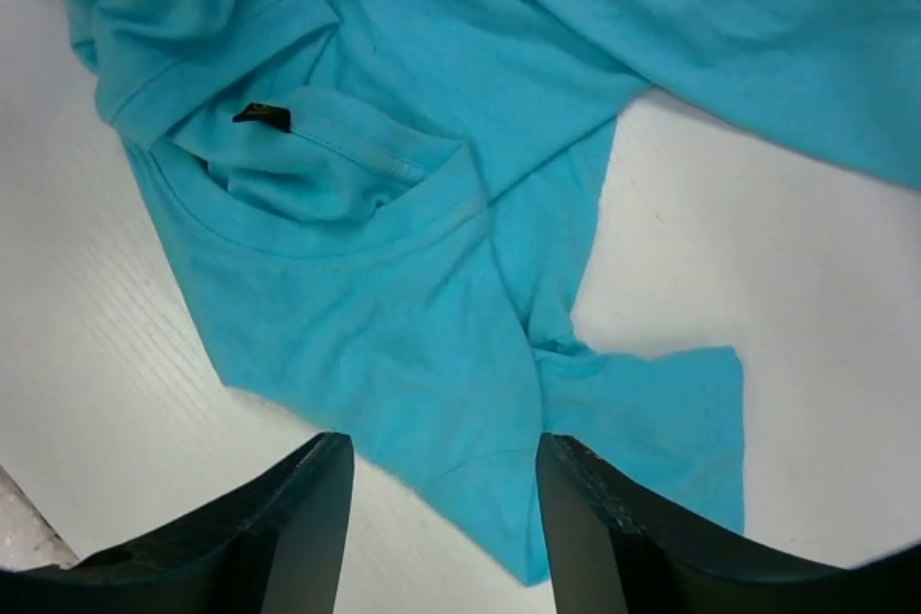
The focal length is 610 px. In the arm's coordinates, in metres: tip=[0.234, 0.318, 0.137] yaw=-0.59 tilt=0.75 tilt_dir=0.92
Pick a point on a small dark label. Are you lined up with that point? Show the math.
Small dark label: at (278, 117)
Spot straight below the gripper: (432, 376)
Offset right in the picture ≈ -0.059 m
Offset up in the picture ≈ 0.106 m
Picture right, in the arm's axes = (cos(yaw), sin(yaw)) = (cos(-0.59), sin(-0.59)) = (0.831, -0.556)
Picture up, in the arm's axes = (-sin(yaw), cos(yaw)) = (0.556, 0.831)
Move = offset right × picture right + offset up × picture up = -0.059 × (0.831, -0.556) + 0.106 × (0.556, 0.831) = (0.010, 0.121) m
New position = tip + move = (0.234, 0.318) + (0.010, 0.121) = (0.244, 0.439) m
Length of the move = √(0.010² + 0.121²) = 0.121 m
Lined up (within 0.02 m)? 0.121 ≥ 0.02, so no
